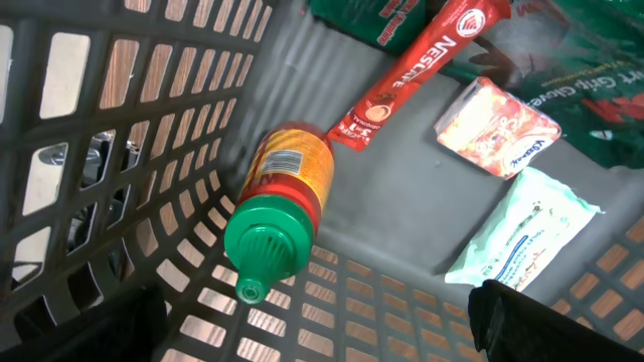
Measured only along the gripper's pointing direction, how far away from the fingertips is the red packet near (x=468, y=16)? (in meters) 0.122 m
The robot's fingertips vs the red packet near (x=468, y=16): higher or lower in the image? lower
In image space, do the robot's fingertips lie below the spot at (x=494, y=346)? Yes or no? no
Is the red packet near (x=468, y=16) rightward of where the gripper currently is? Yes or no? yes
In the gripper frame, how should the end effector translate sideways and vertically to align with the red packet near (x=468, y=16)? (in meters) right 0.077 m, then up 0.075 m
